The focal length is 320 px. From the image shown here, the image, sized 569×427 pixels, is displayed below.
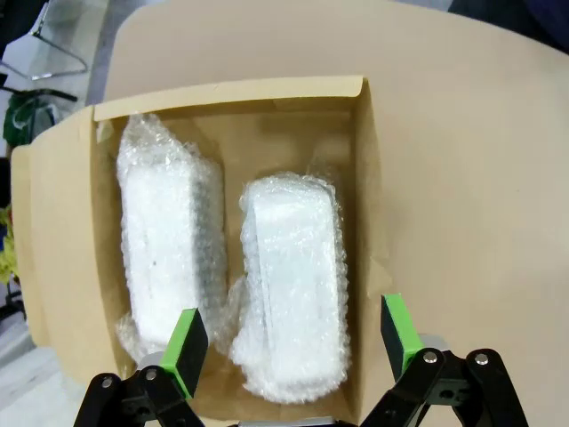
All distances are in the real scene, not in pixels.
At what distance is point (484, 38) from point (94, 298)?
0.404 meters

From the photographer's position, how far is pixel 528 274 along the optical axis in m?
0.254

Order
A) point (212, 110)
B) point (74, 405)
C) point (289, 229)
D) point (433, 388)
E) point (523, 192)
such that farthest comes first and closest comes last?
point (74, 405)
point (523, 192)
point (212, 110)
point (289, 229)
point (433, 388)

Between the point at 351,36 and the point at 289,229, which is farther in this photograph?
the point at 351,36

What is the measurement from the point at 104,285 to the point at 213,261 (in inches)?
3.40

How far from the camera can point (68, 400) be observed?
1.095 meters

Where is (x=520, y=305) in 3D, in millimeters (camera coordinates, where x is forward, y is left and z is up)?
(258, -235, -87)

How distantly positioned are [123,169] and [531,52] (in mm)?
382

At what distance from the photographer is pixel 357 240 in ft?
0.778

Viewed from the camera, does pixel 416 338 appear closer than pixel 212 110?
Yes

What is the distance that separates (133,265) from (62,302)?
104 mm

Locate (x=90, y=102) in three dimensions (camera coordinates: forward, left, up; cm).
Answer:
(119.5, 88.5, 52.1)

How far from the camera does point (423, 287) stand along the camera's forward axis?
266mm

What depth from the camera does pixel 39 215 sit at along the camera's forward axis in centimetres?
23.9

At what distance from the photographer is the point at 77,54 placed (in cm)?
118.7

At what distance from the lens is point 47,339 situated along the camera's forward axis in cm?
27.5

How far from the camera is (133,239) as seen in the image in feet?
0.650

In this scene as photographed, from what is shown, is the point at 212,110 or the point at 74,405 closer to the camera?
the point at 212,110

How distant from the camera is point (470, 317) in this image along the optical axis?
26.5 centimetres

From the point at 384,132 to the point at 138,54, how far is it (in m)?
0.246

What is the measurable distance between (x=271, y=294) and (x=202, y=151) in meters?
0.143

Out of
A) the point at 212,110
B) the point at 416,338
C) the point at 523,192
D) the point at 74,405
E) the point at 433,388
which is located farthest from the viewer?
the point at 74,405

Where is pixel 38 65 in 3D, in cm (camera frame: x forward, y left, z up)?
(121.5, 133.6, 82.4)
